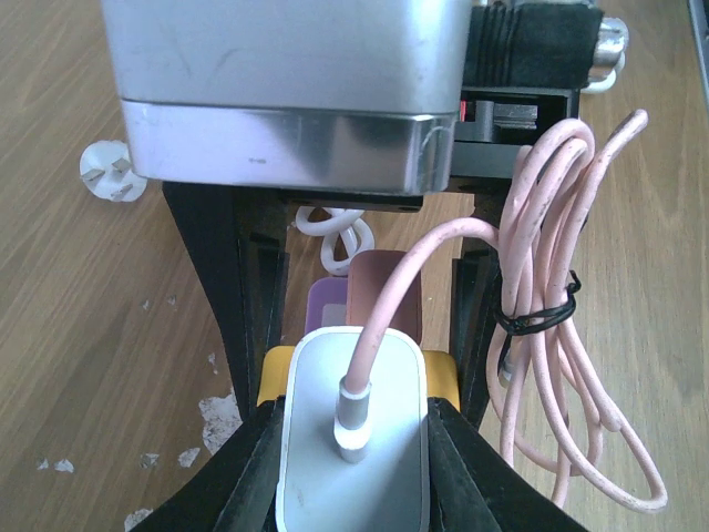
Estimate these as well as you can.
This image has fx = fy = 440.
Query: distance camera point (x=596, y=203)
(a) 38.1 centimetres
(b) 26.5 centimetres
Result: b
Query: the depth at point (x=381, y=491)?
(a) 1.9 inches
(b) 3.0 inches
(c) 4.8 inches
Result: b
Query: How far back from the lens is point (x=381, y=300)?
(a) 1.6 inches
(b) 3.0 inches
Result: b
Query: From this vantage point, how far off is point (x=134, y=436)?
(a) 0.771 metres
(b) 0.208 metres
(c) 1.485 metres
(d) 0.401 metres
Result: b
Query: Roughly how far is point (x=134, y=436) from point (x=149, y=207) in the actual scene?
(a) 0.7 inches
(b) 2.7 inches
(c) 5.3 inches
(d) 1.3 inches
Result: c
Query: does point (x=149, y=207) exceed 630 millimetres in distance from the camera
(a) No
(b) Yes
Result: a
